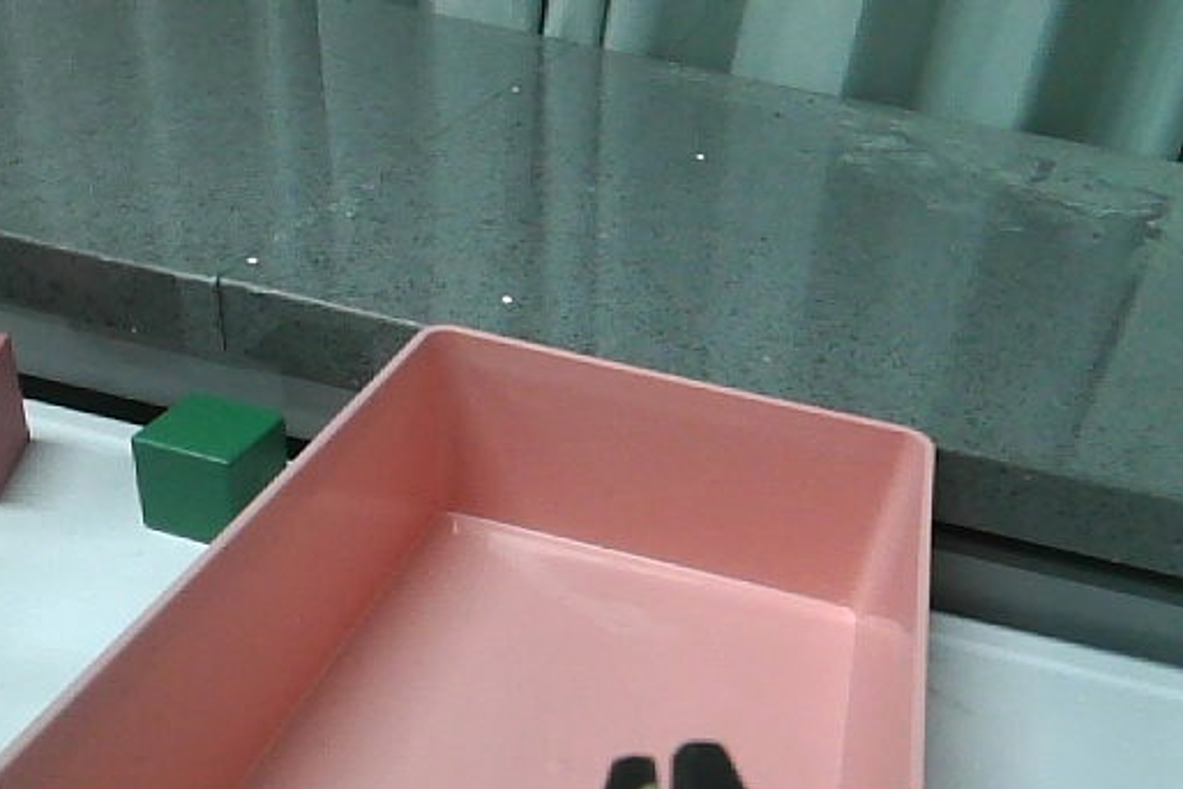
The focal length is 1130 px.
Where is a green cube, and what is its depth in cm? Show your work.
Position in the image: (211, 455)
Opposite edges: (143, 518), (255, 406)
Size in pixels = √((255 − 143)² + (518 − 406)²) = 158 px
Physical size ≈ 7.4 cm
Distance from the camera = focal length × physical size ÷ size in pixels = 1130 × 7.4 ÷ 158 = 52.9 cm
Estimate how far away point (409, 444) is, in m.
0.512
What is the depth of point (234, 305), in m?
0.559
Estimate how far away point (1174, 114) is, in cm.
95.8
